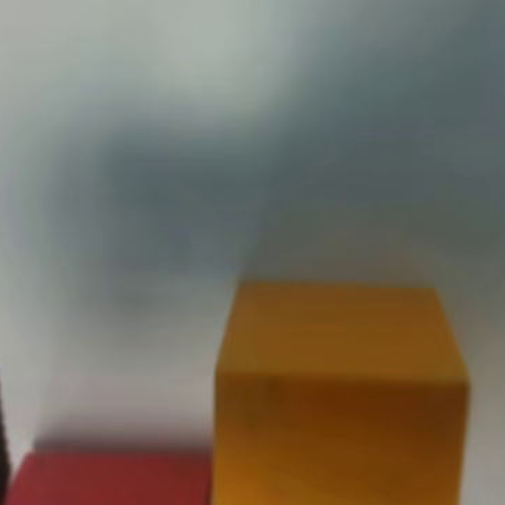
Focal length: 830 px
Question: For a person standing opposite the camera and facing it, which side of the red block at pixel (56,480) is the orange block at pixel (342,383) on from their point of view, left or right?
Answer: Left

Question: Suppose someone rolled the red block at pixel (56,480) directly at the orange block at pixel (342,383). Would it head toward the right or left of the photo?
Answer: Right

